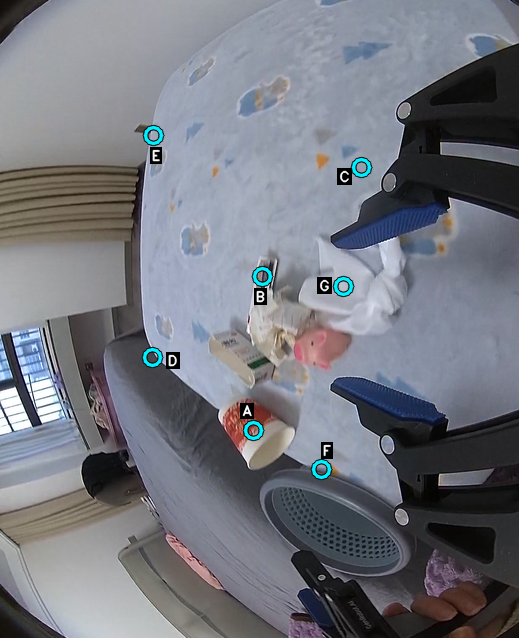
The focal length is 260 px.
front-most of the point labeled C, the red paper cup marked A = point labeled C
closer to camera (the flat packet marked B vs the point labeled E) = flat packet marked B
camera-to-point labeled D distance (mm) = 966
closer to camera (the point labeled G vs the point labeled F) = point labeled G
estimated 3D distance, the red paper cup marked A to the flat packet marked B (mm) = 171
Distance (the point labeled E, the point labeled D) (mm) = 790
